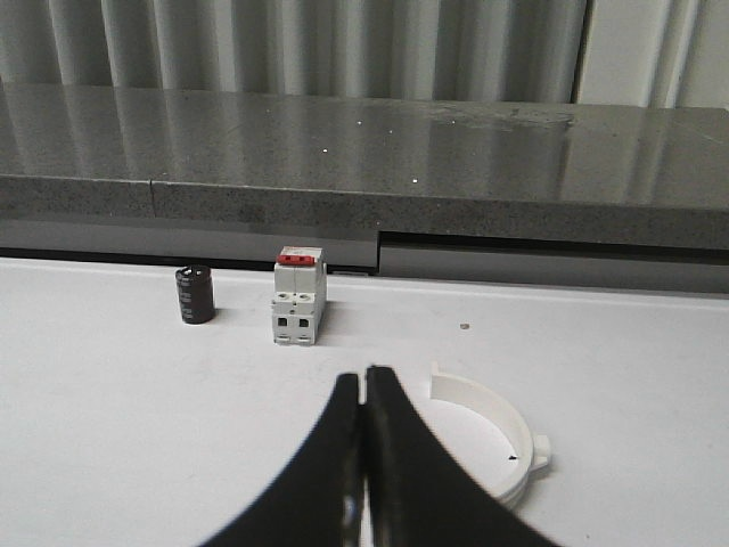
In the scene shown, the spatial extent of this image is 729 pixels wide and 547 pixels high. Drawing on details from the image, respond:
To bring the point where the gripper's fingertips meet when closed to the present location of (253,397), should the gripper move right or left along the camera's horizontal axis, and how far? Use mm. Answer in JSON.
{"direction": "left", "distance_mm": 83}

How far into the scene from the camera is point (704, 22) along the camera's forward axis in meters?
0.998

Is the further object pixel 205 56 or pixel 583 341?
pixel 205 56

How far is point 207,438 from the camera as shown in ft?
1.241

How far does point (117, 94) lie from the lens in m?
1.052

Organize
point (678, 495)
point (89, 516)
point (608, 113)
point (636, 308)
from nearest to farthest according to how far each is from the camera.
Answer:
1. point (89, 516)
2. point (678, 495)
3. point (636, 308)
4. point (608, 113)

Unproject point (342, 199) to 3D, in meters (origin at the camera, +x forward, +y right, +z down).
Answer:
(0.555, -0.018, -0.060)

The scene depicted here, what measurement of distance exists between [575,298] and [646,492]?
250mm

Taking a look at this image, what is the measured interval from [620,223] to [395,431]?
51.6 cm

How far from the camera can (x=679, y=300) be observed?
0.566 meters

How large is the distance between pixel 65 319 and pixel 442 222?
1.189 ft

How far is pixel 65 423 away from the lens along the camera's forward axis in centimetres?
38.8

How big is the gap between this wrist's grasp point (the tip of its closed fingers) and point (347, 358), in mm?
351

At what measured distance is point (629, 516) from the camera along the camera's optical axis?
0.326m

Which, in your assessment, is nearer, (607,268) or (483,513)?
(483,513)

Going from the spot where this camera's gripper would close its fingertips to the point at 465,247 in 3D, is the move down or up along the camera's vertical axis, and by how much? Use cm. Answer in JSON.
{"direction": "up", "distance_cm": 4.5}

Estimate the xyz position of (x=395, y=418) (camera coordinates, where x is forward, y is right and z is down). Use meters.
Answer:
(0.091, 0.006, 0.026)

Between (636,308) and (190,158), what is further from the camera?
(190,158)

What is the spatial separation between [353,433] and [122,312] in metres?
0.488

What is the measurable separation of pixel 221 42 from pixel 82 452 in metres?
0.914

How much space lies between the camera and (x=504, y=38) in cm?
102.4

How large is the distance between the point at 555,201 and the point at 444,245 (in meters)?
0.117

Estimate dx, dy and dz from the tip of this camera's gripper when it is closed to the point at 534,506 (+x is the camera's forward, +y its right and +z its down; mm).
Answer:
(216, 99, 113)

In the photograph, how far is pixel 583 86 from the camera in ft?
3.513

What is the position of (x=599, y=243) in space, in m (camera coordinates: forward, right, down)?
(0.576, 0.244, -0.017)

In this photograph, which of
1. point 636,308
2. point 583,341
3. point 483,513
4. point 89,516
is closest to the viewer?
point 483,513

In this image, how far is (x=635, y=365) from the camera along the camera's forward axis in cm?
46.4
